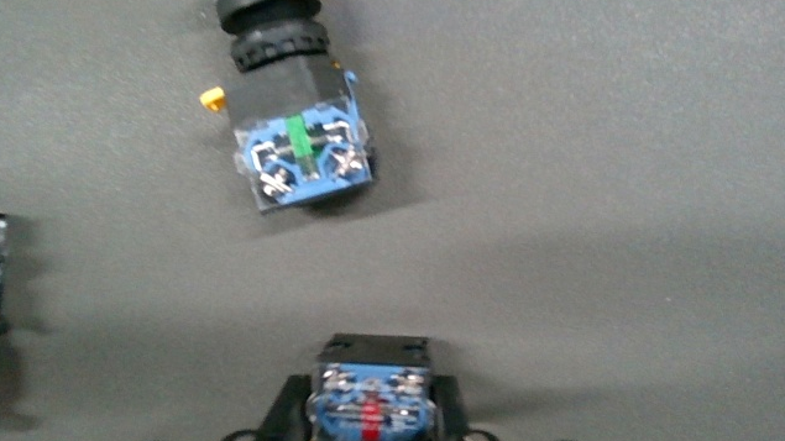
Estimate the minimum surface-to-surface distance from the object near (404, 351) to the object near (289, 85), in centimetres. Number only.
7

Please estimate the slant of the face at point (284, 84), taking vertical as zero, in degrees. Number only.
84

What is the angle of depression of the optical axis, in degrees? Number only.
85

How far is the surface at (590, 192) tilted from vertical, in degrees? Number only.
90

